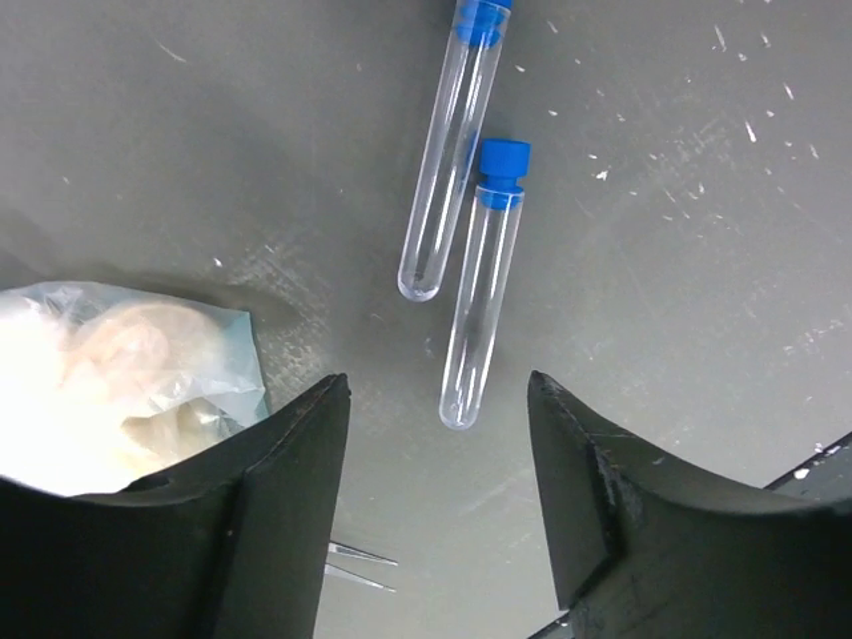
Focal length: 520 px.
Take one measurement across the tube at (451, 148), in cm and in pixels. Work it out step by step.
Real span ≈ 1.3 cm
Endpoints: (426, 142), (473, 153)
Span in the image = sqrt((473 - 426)^2 + (153 - 142)^2) = 48 px
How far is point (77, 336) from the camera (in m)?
0.141
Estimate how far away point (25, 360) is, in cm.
13.7
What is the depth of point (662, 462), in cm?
8.4
